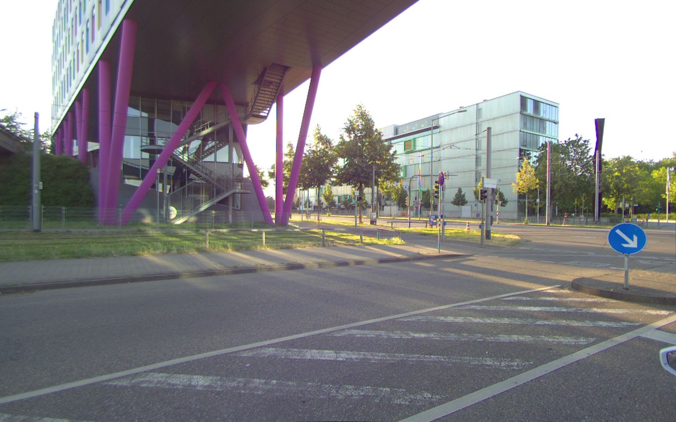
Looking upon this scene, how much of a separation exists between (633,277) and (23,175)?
128ft

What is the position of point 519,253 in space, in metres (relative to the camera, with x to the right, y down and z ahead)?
(7.47, 1.66, 14.17)

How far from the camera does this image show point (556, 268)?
32.3 ft

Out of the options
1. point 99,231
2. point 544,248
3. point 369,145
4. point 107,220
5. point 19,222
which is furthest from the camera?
point 369,145

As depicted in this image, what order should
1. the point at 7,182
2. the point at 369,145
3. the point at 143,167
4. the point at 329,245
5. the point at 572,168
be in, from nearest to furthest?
the point at 329,245 → the point at 7,182 → the point at 143,167 → the point at 369,145 → the point at 572,168

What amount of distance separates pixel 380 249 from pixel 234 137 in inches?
1051

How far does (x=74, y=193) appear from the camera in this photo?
29.3 meters

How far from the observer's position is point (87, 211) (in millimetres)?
28902

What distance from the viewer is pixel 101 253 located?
34.5 feet

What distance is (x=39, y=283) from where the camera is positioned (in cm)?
706

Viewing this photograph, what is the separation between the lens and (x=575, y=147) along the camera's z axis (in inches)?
2761

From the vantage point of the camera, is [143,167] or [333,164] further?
[333,164]

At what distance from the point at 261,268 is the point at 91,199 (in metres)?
27.9

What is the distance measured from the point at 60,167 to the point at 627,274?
128 ft

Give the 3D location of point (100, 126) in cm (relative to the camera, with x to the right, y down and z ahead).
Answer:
(-1749, -598, 2569)

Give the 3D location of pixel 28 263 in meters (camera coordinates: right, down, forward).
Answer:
(-7.79, 1.27, 8.79)

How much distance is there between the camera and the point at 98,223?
23011mm

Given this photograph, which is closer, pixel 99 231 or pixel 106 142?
pixel 99 231

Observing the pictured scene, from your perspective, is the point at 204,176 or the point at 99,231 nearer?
the point at 99,231

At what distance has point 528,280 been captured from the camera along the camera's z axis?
8.02 meters

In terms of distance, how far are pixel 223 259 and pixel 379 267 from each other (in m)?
4.63

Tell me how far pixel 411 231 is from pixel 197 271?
1787 cm

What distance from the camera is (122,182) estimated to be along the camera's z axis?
1299 inches
